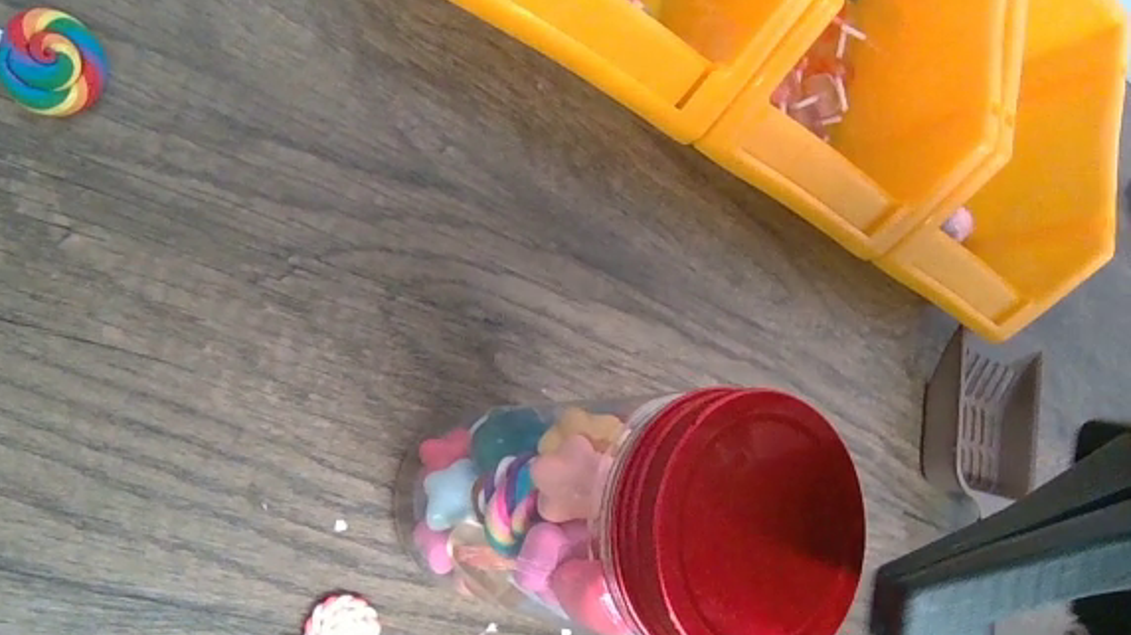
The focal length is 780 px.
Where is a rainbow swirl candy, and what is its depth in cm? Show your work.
Pixel: (52, 62)
Opposite edges: (15, 98), (85, 28)
Apparent span = √((85 − 15)² + (98 − 28)²) = 99 px
Physical span ≈ 2.7 cm
Distance from the camera = focal length × physical span ÷ apparent span = 780 × 2.7 ÷ 99 = 21.3 cm
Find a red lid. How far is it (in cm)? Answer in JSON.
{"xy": [738, 537], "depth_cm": 16.4}
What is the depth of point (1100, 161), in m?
0.395
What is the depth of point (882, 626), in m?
0.143
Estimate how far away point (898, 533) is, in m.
0.413
